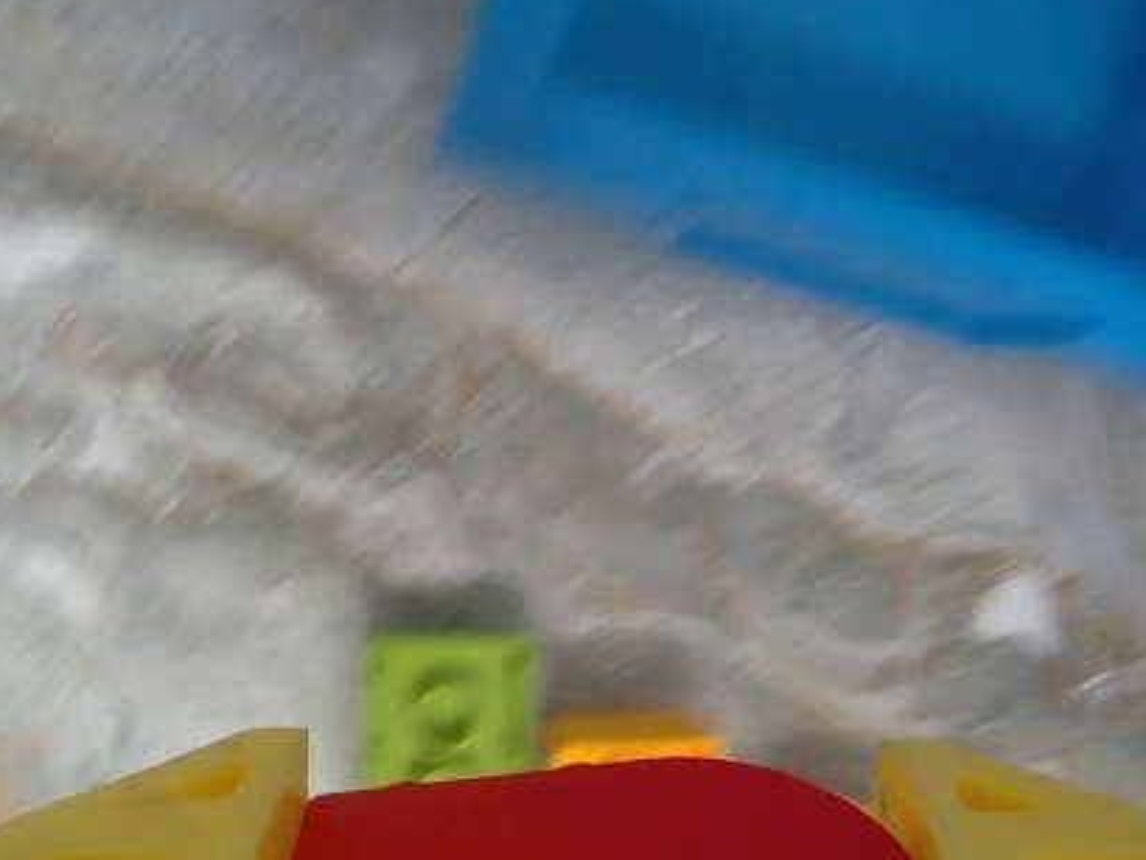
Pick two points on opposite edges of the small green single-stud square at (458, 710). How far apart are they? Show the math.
Actual size ≈ 3.1 cm
Edge pixels: (368, 710), (533, 710)
Apparent size = 533 - 368 = 165 px
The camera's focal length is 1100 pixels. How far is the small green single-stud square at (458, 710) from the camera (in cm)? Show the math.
Depth = focal length * actual size / apparent size = 1100 * 3.1 / 165 = 20.7 cm
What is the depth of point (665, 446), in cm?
22.8
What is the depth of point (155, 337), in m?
0.208
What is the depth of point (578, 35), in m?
0.219
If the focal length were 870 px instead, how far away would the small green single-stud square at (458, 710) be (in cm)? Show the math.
Depth = focal length * actual size / apparent size = 870 * 3.1 / 165 = 16.3 cm
